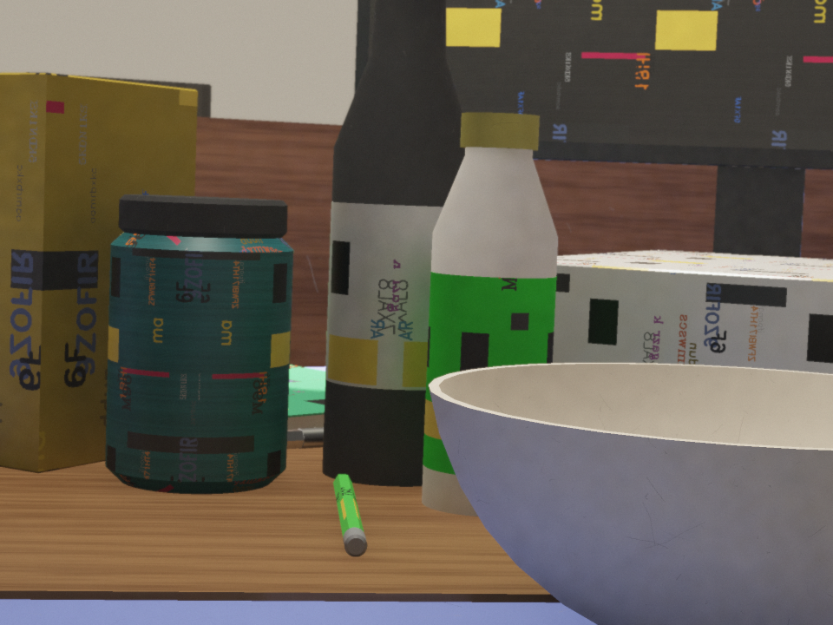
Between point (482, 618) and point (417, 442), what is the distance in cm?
19.1

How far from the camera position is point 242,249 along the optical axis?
2.015 ft

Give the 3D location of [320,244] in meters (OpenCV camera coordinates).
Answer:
(-0.076, -0.054, 1.265)

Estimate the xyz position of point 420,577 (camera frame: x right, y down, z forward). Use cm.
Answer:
(0.1, 8.4, 50.3)

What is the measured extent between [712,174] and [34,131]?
0.885 m

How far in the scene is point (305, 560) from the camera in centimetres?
52.0

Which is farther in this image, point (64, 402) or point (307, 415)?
point (307, 415)

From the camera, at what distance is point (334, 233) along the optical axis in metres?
0.664

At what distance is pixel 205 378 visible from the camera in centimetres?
61.2

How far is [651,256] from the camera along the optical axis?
2.727 feet

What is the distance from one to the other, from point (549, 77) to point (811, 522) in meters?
0.695

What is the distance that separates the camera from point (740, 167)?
3.364 ft

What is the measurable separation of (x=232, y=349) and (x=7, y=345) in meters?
0.106

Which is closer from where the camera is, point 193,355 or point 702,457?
point 702,457

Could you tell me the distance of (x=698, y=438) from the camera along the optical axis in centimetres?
54.0

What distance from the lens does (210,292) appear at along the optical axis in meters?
0.610

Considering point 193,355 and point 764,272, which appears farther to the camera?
point 764,272

